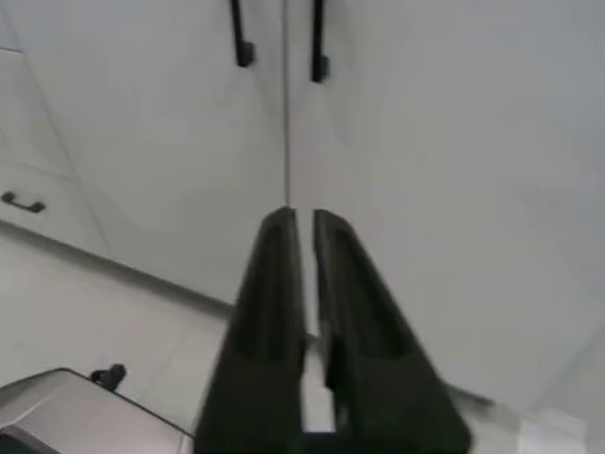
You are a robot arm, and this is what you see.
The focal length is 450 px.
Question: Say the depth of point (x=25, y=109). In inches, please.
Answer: 26 inches

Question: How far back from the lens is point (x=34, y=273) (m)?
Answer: 0.99 meters

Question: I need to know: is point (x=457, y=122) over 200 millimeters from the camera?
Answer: yes

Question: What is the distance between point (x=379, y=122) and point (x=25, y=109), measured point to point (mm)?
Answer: 556 millimeters

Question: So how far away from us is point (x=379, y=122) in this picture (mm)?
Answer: 459 millimeters

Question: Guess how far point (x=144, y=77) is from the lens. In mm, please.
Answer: 534 millimeters

